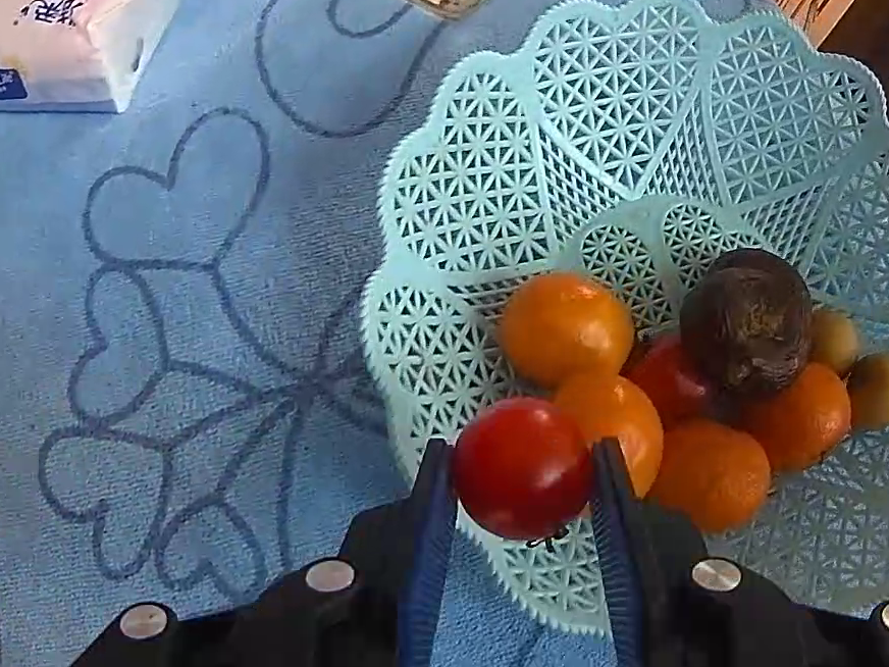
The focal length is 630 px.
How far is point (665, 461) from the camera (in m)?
0.173
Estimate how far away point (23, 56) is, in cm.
16.5
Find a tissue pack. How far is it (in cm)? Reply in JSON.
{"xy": [49, 12], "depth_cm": 16.3}
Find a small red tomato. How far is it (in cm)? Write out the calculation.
Pixel: (519, 454)
Edge pixels: (522, 397), (522, 540)
Apparent size = 540 - 397 = 143 px
Physical size: about 2.7 cm
Depth = focal length * physical size / apparent size = 630 * 2.7 / 143 = 11.9 cm
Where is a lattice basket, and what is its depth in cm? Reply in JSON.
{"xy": [649, 137], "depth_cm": 22.6}
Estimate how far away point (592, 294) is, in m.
0.182
